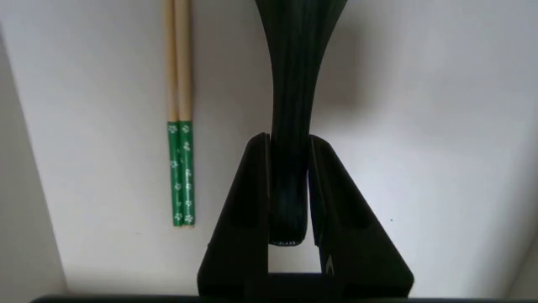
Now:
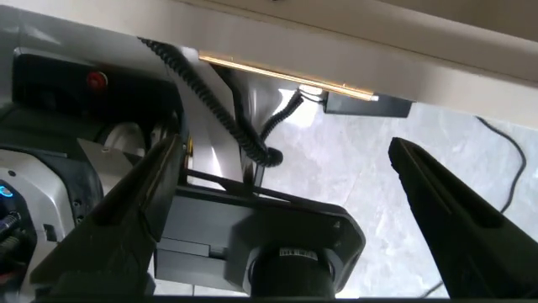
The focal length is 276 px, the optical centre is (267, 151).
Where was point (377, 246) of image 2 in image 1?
out of view
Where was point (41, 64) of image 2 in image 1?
out of view
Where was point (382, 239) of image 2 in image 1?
out of view
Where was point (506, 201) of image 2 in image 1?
out of view
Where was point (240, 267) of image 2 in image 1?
out of view
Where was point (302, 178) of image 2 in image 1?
out of view
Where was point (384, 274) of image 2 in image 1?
out of view
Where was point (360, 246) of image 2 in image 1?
out of view
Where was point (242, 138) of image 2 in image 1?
out of view
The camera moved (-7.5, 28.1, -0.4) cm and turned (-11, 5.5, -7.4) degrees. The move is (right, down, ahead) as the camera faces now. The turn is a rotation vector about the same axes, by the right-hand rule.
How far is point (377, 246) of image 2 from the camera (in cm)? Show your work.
In image 1: out of view, so can't triangulate
Estimated depth ≈ 99.9 cm
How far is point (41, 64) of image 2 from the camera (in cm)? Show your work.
In image 1: out of view, so can't triangulate
Estimated depth ≈ 45.1 cm
